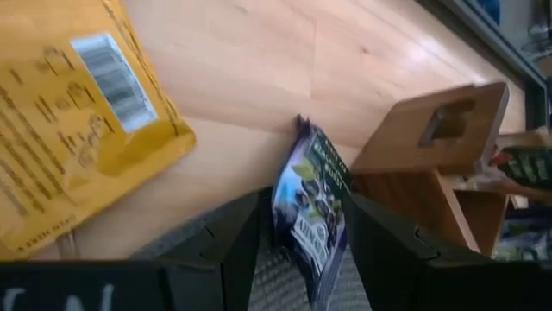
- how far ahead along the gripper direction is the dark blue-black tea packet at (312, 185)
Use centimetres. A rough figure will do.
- 2 cm
